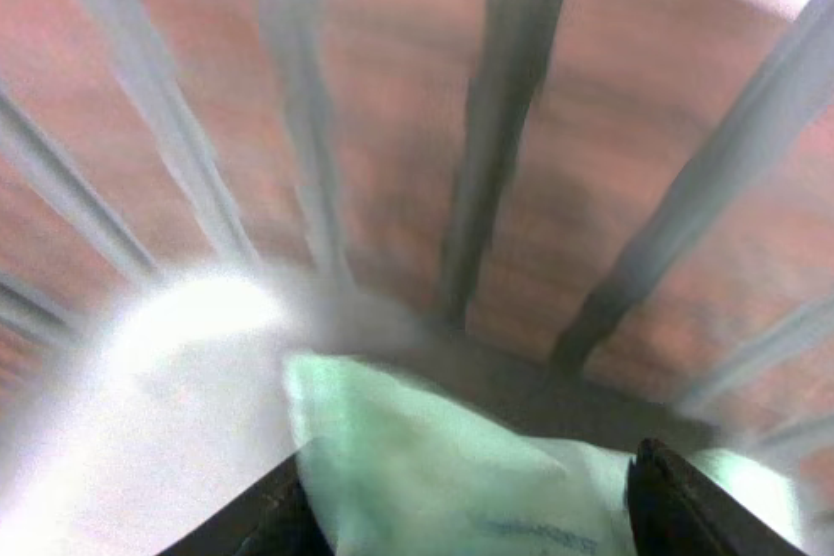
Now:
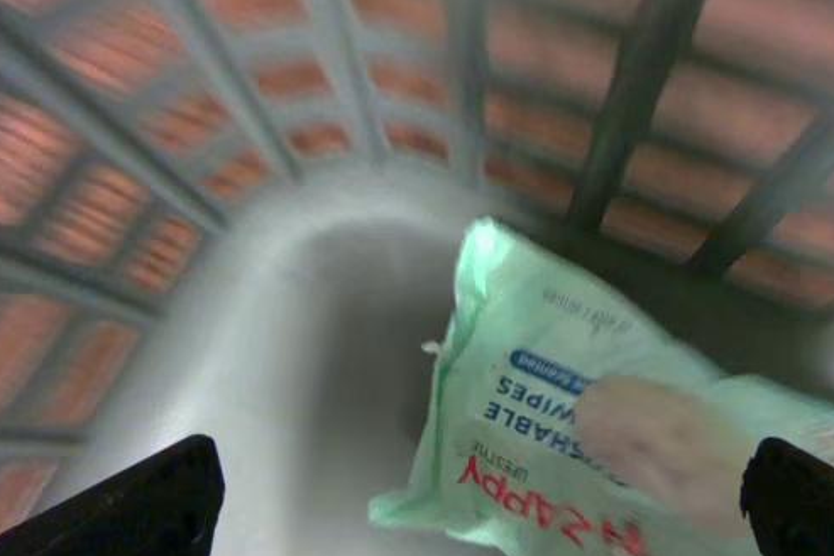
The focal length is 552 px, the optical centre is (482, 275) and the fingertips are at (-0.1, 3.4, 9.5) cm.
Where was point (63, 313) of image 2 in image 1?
out of view
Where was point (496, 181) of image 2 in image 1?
[358, 279]
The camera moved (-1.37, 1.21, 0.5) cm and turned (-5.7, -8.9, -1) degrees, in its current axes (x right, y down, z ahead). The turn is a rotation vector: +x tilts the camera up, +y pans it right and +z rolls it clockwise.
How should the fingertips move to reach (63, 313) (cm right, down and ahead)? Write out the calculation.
Match in image 1: out of view, so can't triangulate
Depth by eye ≈ 12.0 cm
Right of the camera = (x - centre x) · depth / focal length = (63 - 482) · 12.0 / 552 = -9.1 cm
Down from the camera = (y - centre y) · depth / focal length = (313 - 275) · 12.0 / 552 = 0.8 cm
From the fingertips = (right, down, depth) - fingertips = (-9.1, 0.8, 12.0) - (-0.1, 3.4, 9.5) = (-9.0, -2.6, 2.5) cm
Would closing now pinch that exact spot? no
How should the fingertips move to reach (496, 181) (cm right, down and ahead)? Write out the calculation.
Match in image 1: (358, 279)
Lens distortion: small
Corrected for the turn = (358, 279) rotated by (5.7, 8.9, 1) degrees = (446, 223)
Parallax in x = 446 - 496 = -50 px
Pixels from centre = 446 - 482 = -36 px
Depth = (focal length · move right - pixels from centre · move ahead) / parallax = (552 · (-1.37) - (-36) · 0.5) / (-50) = (-756.24 - (-18)) / (-50) = -738.24 / (-50) = 14.8 cm
Right of the camera = (x - centre x) · depth / focal length = (496 - 482) · 14.8 / 552 = 0.4 cm
Down from the camera = (y - centre y) · depth / focal length = (181 - 275) · 14.8 / 552 = -2.5 cm
From the fingertips = (right, down, depth) - fingertips = (0.4, -2.5, 14.8) - (-0.1, 3.4, 9.5) = (0.5, -5.9, 5.3) cm
Would closing now pinch that exact spot? no
